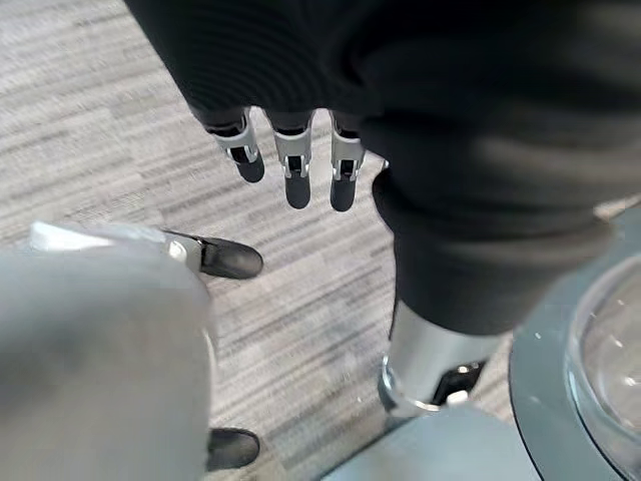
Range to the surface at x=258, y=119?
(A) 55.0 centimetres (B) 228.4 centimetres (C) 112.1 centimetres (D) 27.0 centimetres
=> A
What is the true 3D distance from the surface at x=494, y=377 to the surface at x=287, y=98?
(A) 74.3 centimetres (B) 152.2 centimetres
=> A
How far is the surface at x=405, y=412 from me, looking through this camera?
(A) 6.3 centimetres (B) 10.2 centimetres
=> B
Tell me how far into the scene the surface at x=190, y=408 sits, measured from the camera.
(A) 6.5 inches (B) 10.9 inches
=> A
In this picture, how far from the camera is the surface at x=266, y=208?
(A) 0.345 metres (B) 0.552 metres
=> B
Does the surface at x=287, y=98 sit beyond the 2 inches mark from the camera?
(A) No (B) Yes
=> B
